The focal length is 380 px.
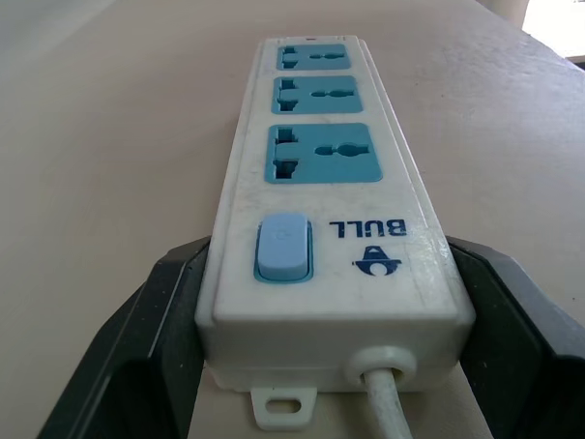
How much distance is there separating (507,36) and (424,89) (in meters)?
0.115

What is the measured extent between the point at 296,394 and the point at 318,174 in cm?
6.0

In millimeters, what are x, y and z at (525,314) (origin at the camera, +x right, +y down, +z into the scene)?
(39, 16, 65)

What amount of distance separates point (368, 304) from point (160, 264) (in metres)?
0.045

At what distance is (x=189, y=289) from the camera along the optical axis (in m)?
0.078

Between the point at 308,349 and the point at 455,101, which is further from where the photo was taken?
the point at 455,101

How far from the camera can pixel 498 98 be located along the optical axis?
0.724ft

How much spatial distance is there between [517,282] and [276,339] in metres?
0.048

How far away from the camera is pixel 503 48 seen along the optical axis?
0.272 m

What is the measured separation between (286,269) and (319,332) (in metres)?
0.014

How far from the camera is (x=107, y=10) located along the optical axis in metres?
0.454

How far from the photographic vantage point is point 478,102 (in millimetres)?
219

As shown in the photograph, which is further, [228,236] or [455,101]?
[455,101]

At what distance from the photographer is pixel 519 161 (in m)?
0.175

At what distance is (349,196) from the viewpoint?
4.10 inches

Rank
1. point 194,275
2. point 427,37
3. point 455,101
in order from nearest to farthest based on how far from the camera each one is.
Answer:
point 194,275 → point 455,101 → point 427,37

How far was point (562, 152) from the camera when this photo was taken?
0.178 m

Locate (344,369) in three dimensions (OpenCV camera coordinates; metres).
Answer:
(0.012, 0.034, 0.085)

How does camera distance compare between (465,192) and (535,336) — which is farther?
(465,192)

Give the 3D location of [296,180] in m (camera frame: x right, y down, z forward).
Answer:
(0.001, -0.011, 0.111)

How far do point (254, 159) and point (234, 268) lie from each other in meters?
0.047

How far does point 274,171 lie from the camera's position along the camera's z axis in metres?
0.115

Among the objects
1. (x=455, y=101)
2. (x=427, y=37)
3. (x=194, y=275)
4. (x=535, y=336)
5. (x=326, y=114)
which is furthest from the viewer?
(x=427, y=37)
